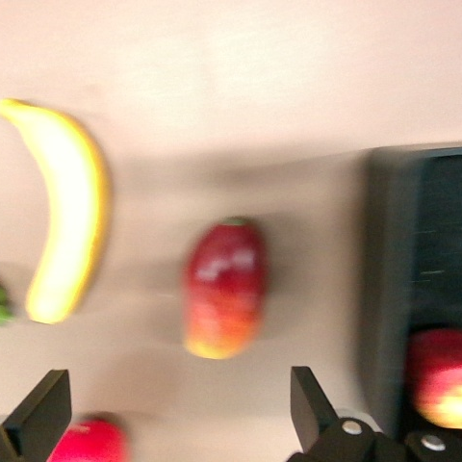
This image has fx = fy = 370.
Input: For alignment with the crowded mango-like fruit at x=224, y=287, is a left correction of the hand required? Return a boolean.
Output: false
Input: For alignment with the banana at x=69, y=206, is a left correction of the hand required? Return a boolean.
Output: true
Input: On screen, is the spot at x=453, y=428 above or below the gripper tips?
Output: below
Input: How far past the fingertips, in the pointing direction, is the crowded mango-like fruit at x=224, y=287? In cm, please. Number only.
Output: 10.8
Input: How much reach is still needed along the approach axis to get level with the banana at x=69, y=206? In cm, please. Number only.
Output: 12.8
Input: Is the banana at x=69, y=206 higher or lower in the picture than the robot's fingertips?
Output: higher
